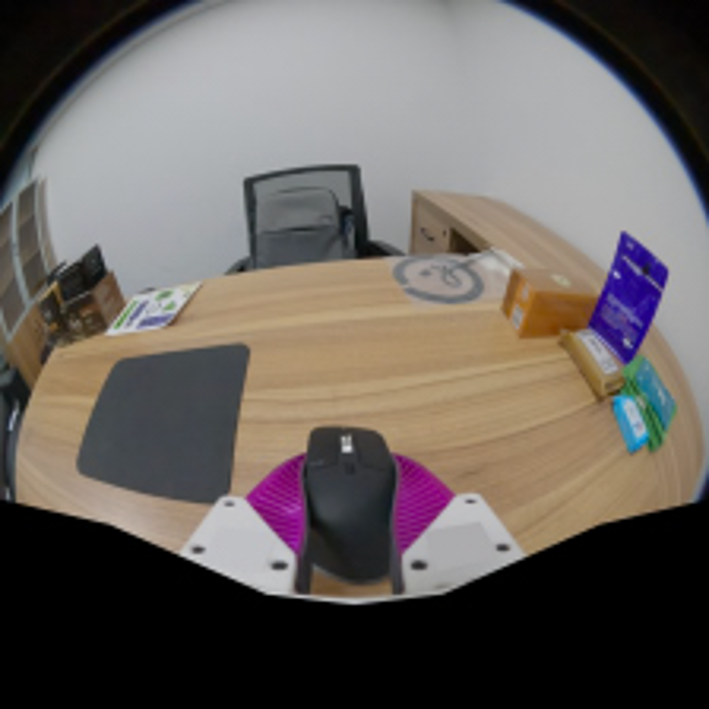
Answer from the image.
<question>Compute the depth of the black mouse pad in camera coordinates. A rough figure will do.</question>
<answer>Looks like 24 cm.</answer>
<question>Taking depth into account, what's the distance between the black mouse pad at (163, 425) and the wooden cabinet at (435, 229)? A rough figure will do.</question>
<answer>approx 102 cm</answer>
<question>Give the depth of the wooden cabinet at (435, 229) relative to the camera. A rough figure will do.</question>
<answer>Approximately 94 cm.</answer>
